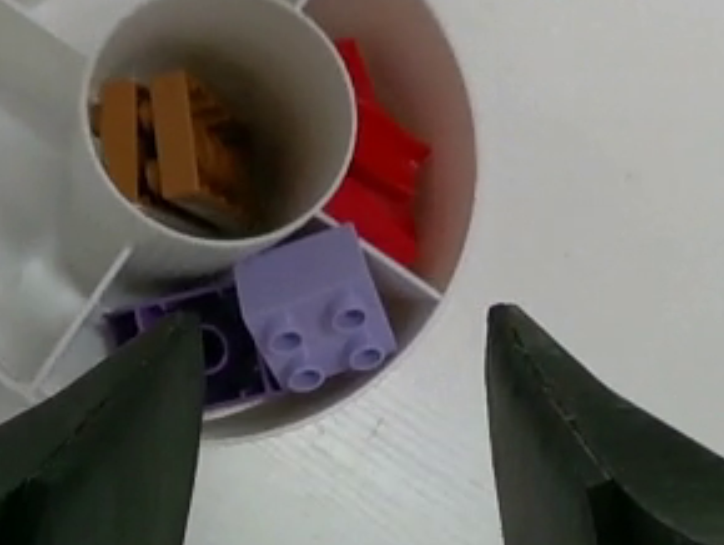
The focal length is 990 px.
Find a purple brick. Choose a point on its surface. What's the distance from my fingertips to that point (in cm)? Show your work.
Where the fingertips would meet: at (345, 332), depth ≈ 14.9 cm
Purple brick: at (315, 321), depth ≈ 23.7 cm
Ahead = object depth - fingertip depth = 23.7 - 14.9 = 8.8 cm
Right of the fingertips ≈ -1.0 cm
Down from the fingertips ≈ 0.9 cm
Straight-line distance = √(ahead² + right² + down²) = √(8.8² + (-1.0)² + 0.9²) = 8.9 cm
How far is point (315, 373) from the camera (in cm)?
24.8
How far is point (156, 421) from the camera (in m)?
0.115
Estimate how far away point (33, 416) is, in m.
0.101
